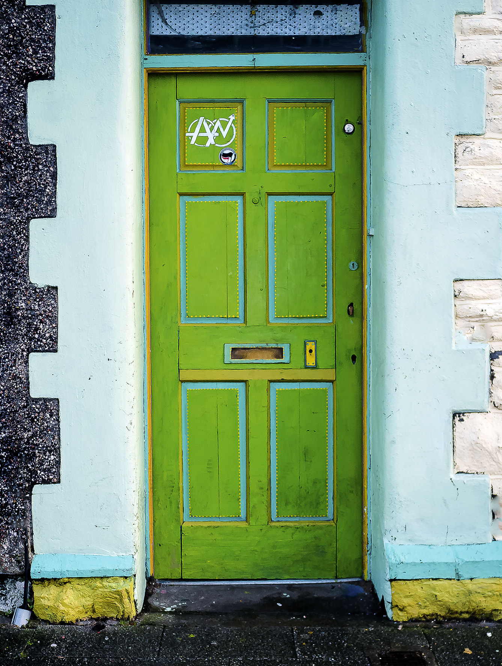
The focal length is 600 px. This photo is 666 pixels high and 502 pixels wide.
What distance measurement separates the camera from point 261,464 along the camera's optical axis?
316cm

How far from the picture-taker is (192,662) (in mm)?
2561

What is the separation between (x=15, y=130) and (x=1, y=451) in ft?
5.03

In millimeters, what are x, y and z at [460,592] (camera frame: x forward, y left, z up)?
(2829, -1003, -1243)

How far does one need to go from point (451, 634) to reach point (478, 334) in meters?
1.40

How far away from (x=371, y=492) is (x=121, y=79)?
238 cm

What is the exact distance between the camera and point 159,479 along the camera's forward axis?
3.16 m

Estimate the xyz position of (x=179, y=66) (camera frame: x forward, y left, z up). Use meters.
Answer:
(3.06, 0.36, 1.35)

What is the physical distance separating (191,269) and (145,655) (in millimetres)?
1833

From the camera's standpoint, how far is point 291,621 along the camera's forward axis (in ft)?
9.42

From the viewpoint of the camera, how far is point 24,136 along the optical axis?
9.36 feet

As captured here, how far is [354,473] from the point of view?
3152 mm

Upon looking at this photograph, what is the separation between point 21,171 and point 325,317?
165 centimetres

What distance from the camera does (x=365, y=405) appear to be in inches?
123

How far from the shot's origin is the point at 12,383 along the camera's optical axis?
289 centimetres

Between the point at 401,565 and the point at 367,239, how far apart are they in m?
1.61

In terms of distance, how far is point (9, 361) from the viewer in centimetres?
289

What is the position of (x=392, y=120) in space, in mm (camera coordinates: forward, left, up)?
(2817, -667, 998)
